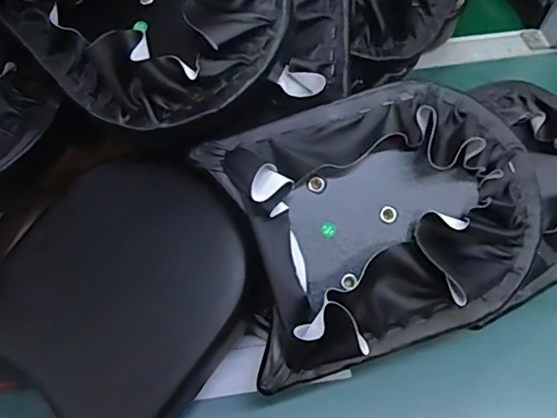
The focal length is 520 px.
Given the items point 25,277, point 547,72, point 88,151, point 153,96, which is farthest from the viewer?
point 547,72

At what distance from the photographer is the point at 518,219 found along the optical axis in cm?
36.0

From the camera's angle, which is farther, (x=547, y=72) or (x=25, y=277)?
(x=547, y=72)

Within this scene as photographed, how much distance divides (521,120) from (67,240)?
386 millimetres

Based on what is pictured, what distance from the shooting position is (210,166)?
1.170ft

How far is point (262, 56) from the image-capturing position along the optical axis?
1.136 feet

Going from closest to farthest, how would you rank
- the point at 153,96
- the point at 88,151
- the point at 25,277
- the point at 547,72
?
1. the point at 153,96
2. the point at 25,277
3. the point at 88,151
4. the point at 547,72

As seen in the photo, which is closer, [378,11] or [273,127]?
[273,127]

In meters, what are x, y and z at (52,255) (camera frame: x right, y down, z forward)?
(-0.174, 0.036, 0.397)

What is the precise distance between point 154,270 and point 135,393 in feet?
0.285

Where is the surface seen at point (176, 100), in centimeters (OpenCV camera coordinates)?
(-6.7, -7.1, 34.0)

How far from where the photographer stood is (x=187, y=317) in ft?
1.211

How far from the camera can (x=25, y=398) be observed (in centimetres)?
39.8

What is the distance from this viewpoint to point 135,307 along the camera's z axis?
38.8cm

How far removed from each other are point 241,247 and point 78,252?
0.132 m

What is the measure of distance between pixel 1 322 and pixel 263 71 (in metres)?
0.271

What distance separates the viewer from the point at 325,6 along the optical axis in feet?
1.346

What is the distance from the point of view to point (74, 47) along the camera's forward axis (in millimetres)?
348

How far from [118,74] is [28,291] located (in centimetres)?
18.6

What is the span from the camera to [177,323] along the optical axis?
36.9cm

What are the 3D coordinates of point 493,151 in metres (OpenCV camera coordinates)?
(0.145, -0.039, 0.362)

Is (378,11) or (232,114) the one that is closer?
(232,114)

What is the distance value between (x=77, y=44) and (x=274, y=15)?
134 mm
